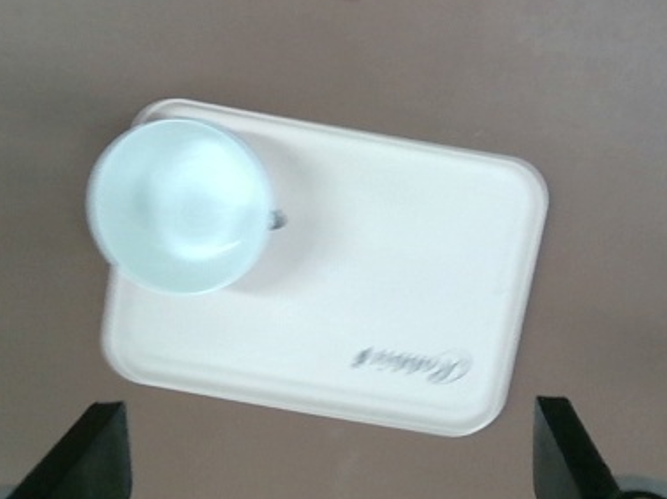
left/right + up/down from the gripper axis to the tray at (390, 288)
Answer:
0.019 m right, then 0.070 m down
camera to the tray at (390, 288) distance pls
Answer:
approx. 0.517 m
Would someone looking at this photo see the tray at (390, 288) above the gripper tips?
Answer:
yes
